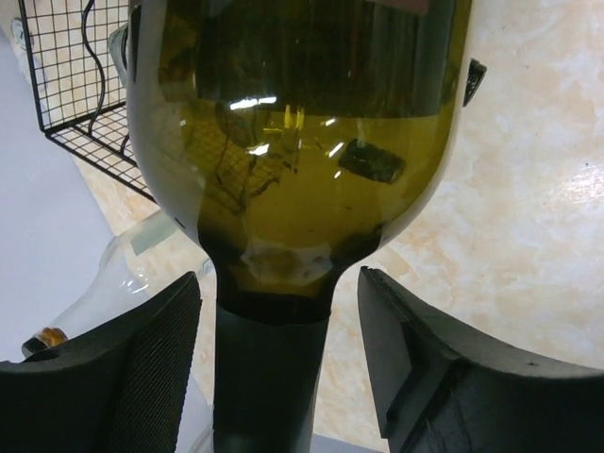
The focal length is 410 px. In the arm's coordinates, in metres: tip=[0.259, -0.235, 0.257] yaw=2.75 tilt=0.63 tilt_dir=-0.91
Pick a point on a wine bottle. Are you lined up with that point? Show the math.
Wine bottle: pixel (295, 94)
Spot straight below the gripper: (447, 111)
Offset right in the picture ~ 0.023 m, ignoring height (the point only appears left of the landing spot because of the viewpoint)
Offset up in the picture ~ 0.076 m
Picture right, in the arm's axes = (cos(yaw), sin(yaw)) = (cos(2.75), sin(2.75)) = (-0.924, 0.382)
Picture up, in the arm's axes = (-sin(yaw), cos(yaw)) = (-0.382, -0.924)
Move = offset right * picture right + offset up * picture up = 0.023 * (-0.924, 0.382) + 0.076 * (-0.382, -0.924) = (-0.050, -0.061) m
Goal = tip + move = (0.259, -0.235) + (-0.050, -0.061) = (0.209, -0.296) m
Distance to move = sqrt((-0.050)**2 + (-0.061)**2) = 0.079 m
Lined up (within 0.02 m)? 0.079 >= 0.02, so no
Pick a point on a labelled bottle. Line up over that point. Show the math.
Labelled bottle: pixel (151, 254)
Spot straight below the gripper: (447, 111)
Offset right in the picture ~ -0.217 m
Offset up in the picture ~ -0.140 m
Picture right, in the arm's axes = (cos(yaw), sin(yaw)) = (cos(2.75), sin(2.75)) = (-0.924, 0.382)
Picture up, in the arm's axes = (-sin(yaw), cos(yaw)) = (-0.382, -0.924)
Move = offset right * picture right + offset up * picture up = -0.217 * (-0.924, 0.382) + (-0.140) * (-0.382, -0.924) = (0.254, 0.046) m
Goal = tip + move = (0.259, -0.235) + (0.254, 0.046) = (0.513, -0.189) m
Distance to move = sqrt(0.254**2 + 0.046**2) = 0.258 m
Lined up before the move (within 0.02 m)? 0.258 >= 0.02, so no
